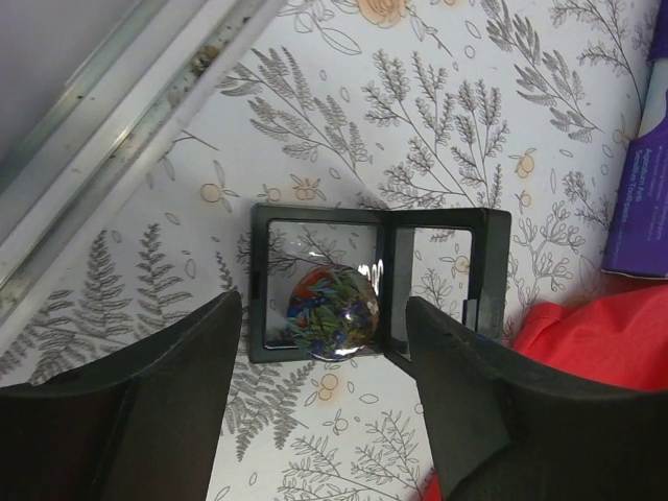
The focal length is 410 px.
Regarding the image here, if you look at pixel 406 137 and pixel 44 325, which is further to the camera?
pixel 406 137

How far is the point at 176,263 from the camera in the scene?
173mm

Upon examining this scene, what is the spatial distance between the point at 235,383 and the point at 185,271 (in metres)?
0.056

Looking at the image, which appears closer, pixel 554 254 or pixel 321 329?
pixel 321 329

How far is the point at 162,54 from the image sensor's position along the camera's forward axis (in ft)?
0.560

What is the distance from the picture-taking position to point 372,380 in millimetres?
209

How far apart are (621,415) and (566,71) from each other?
247 millimetres

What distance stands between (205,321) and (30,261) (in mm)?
96

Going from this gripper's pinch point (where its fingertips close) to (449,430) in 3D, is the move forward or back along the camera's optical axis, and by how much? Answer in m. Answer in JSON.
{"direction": "back", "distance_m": 0.051}

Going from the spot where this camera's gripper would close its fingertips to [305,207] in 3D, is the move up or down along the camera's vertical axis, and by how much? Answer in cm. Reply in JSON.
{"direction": "up", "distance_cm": 3.9}

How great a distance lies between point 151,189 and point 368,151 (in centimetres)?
9.9

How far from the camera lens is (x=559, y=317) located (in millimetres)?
233

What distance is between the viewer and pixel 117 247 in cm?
16.5

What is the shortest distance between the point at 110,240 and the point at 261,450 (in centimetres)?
11.7

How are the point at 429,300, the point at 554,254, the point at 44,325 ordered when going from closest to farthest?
the point at 44,325 → the point at 429,300 → the point at 554,254

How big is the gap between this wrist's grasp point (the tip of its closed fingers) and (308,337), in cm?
3.3

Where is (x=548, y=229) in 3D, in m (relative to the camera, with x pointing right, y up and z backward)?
(0.130, 0.015, -0.238)

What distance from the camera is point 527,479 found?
65 mm

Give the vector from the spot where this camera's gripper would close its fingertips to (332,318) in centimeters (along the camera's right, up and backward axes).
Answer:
(0.4, -1.0, -3.0)

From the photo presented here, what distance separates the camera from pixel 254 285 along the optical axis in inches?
7.12

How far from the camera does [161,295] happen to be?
172mm

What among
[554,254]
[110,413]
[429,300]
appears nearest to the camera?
[110,413]

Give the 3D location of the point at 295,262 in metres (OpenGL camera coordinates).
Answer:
(-0.014, -0.004, -0.189)

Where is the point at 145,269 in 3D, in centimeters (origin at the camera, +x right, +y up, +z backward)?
(-7.5, -0.6, -16.9)

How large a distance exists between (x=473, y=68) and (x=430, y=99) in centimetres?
3.1

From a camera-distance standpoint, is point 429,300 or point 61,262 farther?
point 429,300

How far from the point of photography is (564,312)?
236 mm
